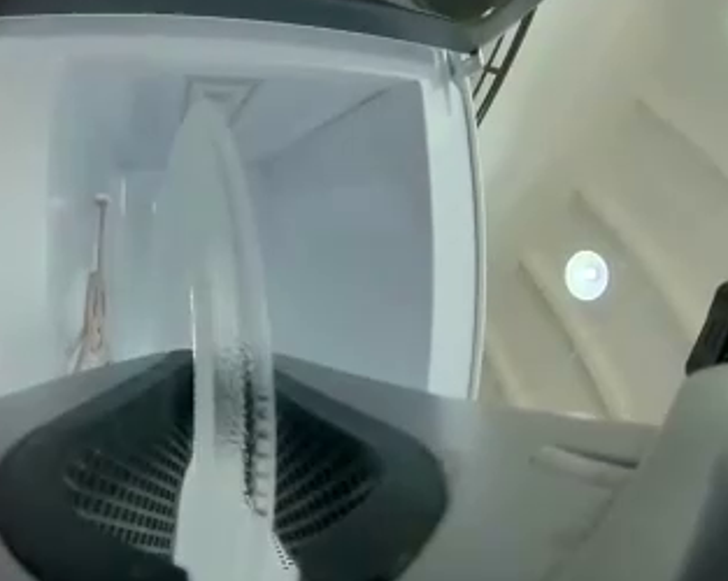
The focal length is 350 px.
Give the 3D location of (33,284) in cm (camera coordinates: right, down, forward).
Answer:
(-11.6, 0.6, 9.1)

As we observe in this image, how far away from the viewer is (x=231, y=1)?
92mm

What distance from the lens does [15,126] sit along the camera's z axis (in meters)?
0.074

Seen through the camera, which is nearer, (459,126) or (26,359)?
(26,359)

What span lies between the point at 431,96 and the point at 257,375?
157 millimetres

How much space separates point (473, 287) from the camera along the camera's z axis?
20.9 centimetres

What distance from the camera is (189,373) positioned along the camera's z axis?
0.101 meters

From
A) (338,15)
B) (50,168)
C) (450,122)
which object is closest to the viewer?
(50,168)

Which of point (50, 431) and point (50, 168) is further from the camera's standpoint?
point (50, 168)

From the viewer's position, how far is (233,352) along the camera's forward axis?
10.6 cm

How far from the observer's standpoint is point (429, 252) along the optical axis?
190 mm

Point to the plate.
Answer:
[215,273]

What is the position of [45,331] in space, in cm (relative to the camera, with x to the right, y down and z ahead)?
(-11.4, 2.4, 9.8)

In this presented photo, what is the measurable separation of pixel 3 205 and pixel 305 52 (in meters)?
0.144

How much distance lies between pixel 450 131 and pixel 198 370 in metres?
0.166

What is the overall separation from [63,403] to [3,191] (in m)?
0.086

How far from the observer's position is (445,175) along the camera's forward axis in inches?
7.26

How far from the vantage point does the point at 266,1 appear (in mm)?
97
